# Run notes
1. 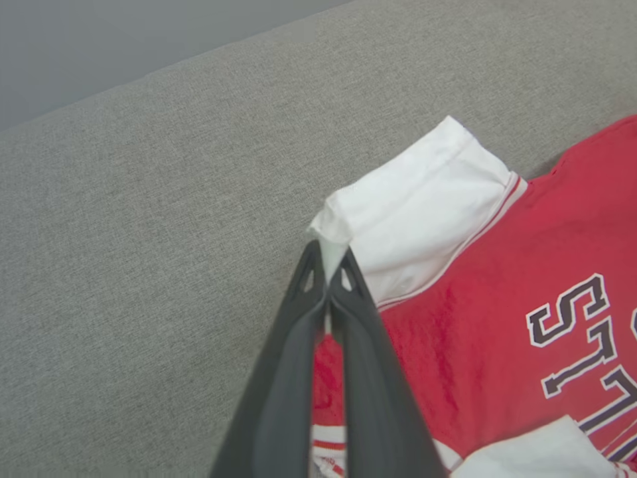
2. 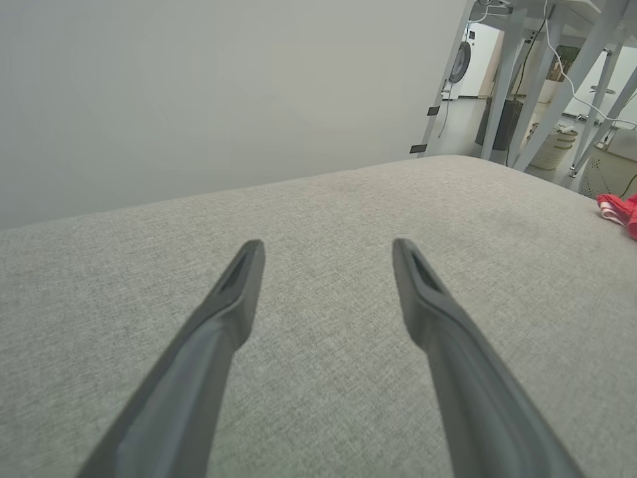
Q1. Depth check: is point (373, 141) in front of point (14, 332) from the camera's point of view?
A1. nope

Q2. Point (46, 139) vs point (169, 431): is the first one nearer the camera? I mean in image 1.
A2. nope

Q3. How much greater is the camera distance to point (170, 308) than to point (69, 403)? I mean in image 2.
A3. Depth difference is 1.7 inches.

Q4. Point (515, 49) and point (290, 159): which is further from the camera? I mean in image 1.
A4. Probably point (515, 49).

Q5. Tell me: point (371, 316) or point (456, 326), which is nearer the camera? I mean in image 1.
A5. That would be point (371, 316).

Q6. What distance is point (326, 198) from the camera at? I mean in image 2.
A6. About 11.6 inches.

